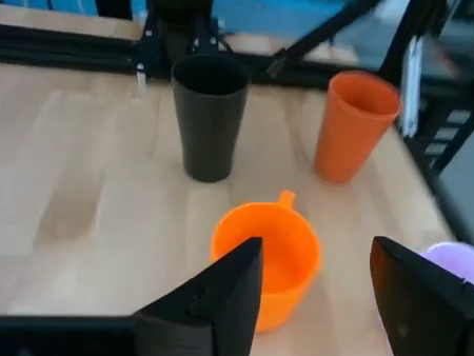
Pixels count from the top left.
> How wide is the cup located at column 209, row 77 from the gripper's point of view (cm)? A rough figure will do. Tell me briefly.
In reality, the cup located at column 209, row 77 is 7cm wide.
